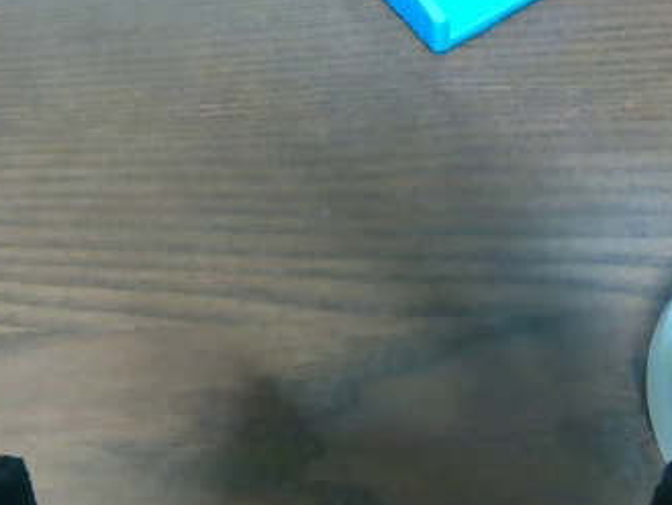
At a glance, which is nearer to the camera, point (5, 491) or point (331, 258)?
point (5, 491)

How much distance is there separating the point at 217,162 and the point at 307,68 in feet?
0.15

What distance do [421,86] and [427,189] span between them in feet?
0.13

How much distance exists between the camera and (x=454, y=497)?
0.16 m

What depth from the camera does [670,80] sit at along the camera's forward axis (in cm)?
20.5

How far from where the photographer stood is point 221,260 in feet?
0.66

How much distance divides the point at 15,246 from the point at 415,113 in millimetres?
138

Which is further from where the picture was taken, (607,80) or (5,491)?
(607,80)

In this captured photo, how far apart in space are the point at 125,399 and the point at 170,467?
24 mm

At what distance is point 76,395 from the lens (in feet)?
0.63

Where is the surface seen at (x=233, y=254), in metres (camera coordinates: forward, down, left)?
(0.203, 0.001, 0.031)

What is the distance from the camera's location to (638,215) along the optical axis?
7.37 inches

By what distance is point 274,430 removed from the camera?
17.7 centimetres

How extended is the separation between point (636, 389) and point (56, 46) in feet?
0.77

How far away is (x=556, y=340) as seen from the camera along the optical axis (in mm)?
176

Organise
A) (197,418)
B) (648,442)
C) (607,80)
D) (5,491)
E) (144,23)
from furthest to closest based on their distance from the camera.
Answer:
1. (144,23)
2. (607,80)
3. (197,418)
4. (648,442)
5. (5,491)

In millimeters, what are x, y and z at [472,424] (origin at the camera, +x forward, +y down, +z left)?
(170, 44, -35)

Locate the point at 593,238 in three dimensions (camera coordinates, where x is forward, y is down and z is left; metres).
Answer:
(0.187, -0.004, -0.072)

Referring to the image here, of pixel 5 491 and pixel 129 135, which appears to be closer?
pixel 5 491

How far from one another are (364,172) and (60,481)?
0.12m

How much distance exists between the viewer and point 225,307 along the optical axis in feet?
0.64

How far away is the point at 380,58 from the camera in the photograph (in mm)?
227

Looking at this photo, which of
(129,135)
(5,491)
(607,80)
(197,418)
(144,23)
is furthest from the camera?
(144,23)
